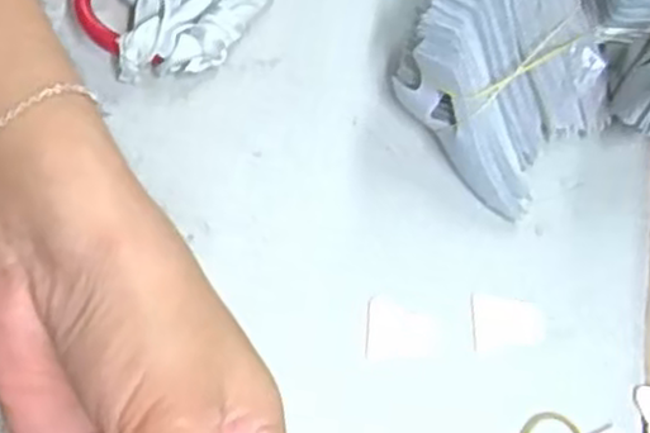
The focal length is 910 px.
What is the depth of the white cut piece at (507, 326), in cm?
37.9
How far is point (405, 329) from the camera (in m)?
0.375
